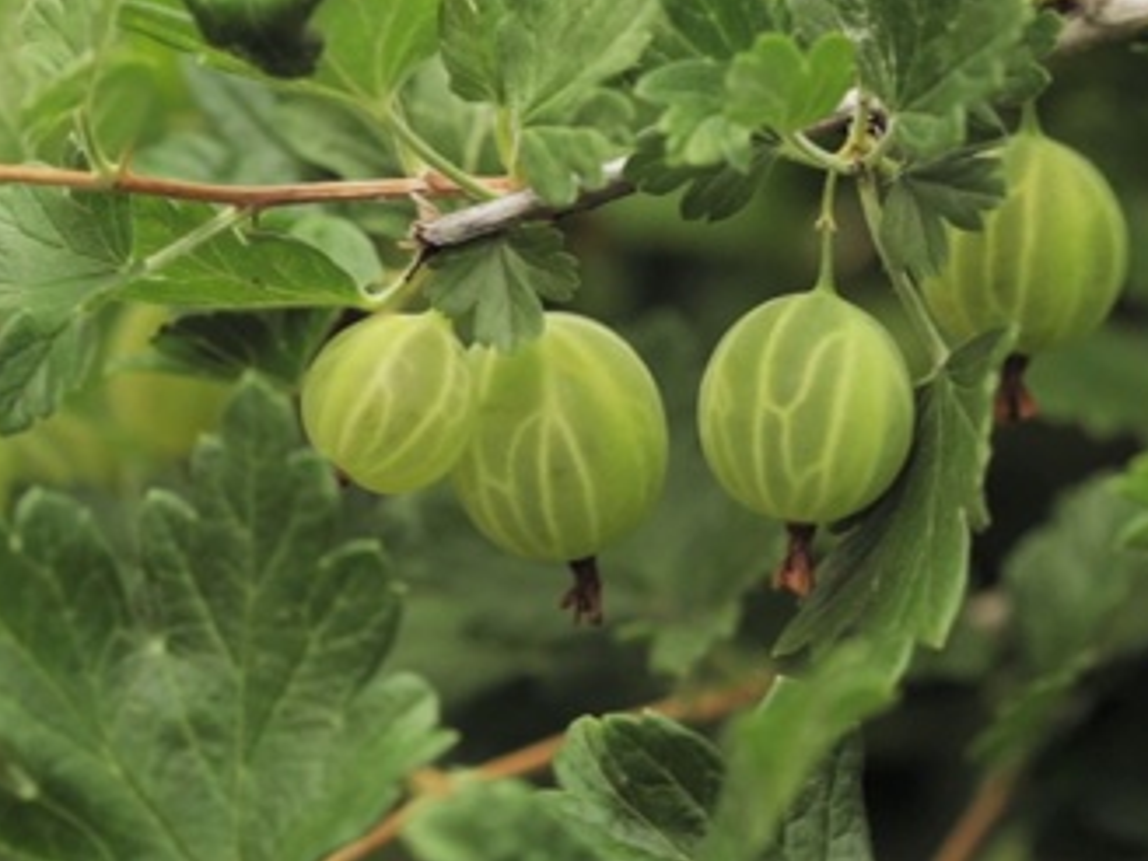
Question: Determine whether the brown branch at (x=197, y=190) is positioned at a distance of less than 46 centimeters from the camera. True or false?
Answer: True.

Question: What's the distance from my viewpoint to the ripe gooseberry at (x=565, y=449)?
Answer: 29.4 centimeters.

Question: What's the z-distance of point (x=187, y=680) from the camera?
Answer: 28.8 centimeters.

